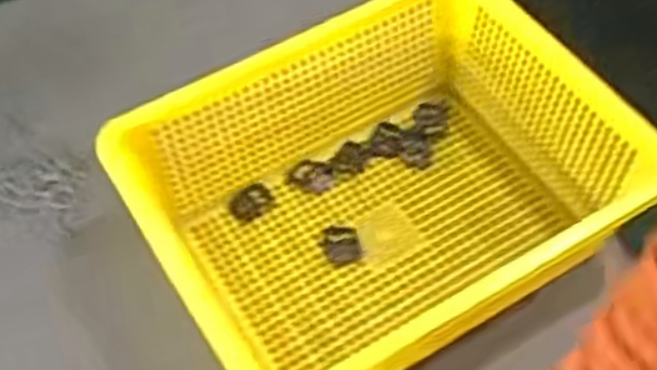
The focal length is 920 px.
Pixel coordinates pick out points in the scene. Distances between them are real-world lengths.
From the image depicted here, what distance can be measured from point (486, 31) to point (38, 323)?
1.260 feet

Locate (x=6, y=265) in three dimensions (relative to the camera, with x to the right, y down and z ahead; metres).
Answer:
(-0.229, 0.057, 0.659)

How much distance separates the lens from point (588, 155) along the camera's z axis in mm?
632

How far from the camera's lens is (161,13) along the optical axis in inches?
33.46

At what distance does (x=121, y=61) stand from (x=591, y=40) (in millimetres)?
1522

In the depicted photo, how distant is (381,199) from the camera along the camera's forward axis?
68.6cm

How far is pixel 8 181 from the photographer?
707mm

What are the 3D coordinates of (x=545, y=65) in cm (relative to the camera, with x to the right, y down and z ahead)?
(15.2, -8.4, 64.4)

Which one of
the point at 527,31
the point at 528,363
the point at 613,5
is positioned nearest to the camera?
the point at 528,363

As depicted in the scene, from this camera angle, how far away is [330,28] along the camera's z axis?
25.84 inches

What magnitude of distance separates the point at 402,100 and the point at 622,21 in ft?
5.027

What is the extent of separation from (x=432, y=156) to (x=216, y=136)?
16.8 centimetres

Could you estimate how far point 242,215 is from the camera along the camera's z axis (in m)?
0.678

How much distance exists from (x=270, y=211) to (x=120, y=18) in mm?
275

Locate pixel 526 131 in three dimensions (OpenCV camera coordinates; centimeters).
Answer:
(14.7, -3.9, 68.1)

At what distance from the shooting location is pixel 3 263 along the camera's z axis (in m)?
0.660

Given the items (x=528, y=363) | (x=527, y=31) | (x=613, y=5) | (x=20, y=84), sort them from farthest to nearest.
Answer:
(x=613, y=5) → (x=20, y=84) → (x=527, y=31) → (x=528, y=363)

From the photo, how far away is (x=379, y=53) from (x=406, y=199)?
11.1 cm

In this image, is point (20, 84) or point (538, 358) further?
point (20, 84)

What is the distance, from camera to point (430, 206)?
676 mm

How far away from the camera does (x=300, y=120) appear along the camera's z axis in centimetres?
68.3

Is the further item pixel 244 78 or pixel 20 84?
pixel 20 84

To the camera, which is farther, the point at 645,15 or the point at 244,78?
the point at 645,15
